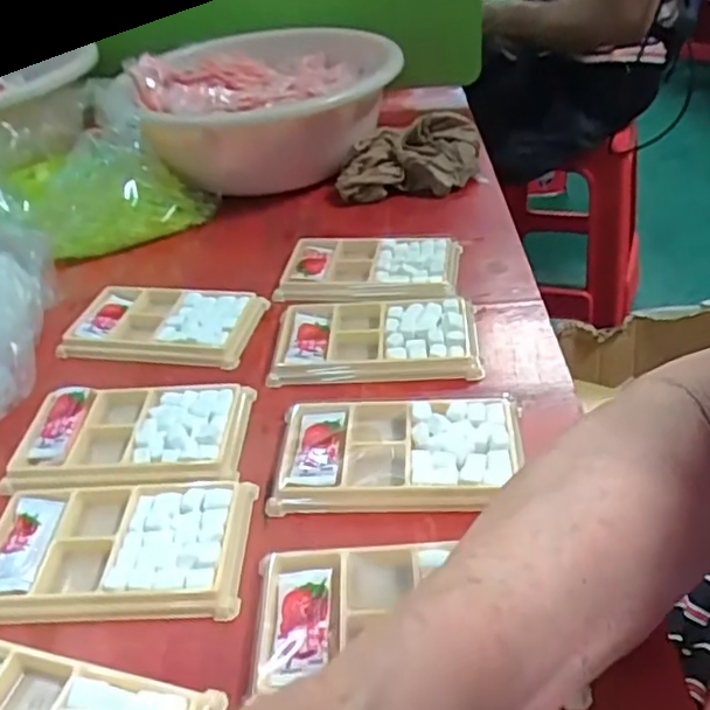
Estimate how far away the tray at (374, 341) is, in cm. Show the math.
Endpoints: (273, 349), (478, 342)
True size ≈ 13.8 cm
Apparent size = √((478 − 273)² + (349 − 342)²) = 205 px
Focal length ≈ 690 px
Distance = focal length × true size / apparent size = 690 × 13.8 / 205 = 46.4 cm
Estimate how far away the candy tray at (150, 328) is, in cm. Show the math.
Endpoints: (56, 353), (269, 304)
True size ≈ 15.9 cm
Apparent size = √((269 − 56)² + (353 − 304)²) = 219 px
Distance = focal length × true size / apparent size = 690 × 15.9 / 219 = 50.1 cm
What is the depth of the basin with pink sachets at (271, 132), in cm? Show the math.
Endpoints: (142, 106), (396, 76)
True size ≈ 25.0 cm
Apparent size = √((396 − 142)² + (106 − 76)²) = 256 px
Distance = focal length × true size / apparent size = 690 × 25.0 / 256 = 67.4 cm
